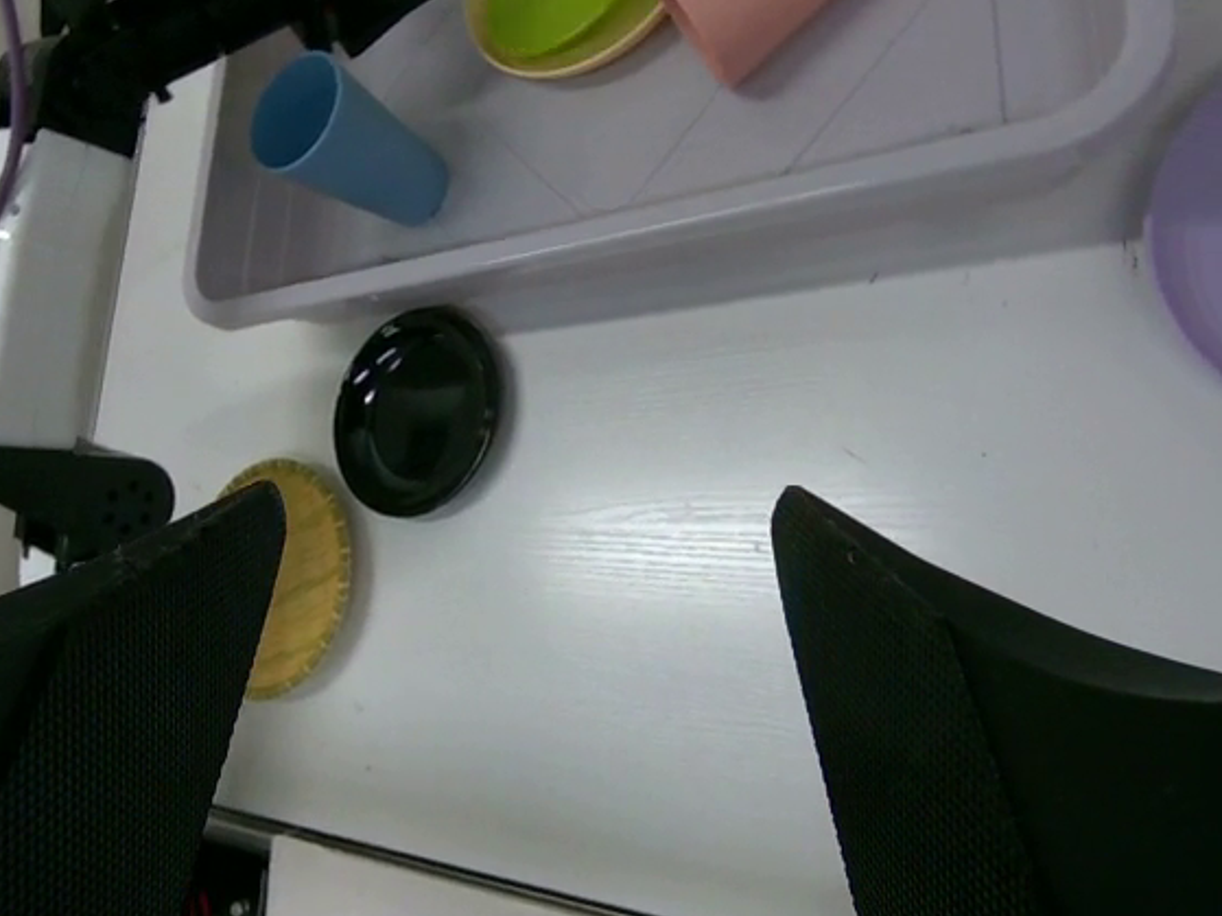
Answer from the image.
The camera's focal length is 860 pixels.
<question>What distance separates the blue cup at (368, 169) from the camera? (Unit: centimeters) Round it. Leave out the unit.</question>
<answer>58</answer>
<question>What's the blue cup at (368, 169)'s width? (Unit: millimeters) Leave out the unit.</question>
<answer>74</answer>
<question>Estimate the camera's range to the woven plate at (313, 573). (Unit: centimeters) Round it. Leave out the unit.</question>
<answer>63</answer>
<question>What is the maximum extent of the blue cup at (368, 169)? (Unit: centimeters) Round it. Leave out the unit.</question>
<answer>14</answer>
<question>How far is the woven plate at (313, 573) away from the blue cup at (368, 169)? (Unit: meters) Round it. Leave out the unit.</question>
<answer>0.29</answer>
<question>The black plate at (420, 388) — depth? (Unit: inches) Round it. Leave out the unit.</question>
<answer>24</answer>
